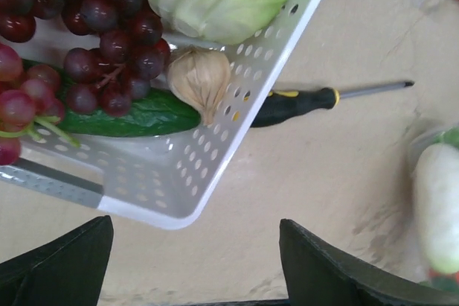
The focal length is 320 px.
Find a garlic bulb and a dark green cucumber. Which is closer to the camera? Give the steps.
Garlic bulb: pixel (198, 70), depth ≈ 21.5 cm
Dark green cucumber: pixel (161, 116), depth ≈ 23.7 cm
Comparison: 21.5 < 23.7
Closer: garlic bulb
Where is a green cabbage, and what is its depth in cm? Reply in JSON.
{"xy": [221, 16], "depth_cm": 18.2}
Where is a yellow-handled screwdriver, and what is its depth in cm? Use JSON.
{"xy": [286, 105], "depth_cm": 27.4}
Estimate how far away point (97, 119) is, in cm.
21.8
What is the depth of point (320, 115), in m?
0.318
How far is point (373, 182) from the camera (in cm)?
37.3
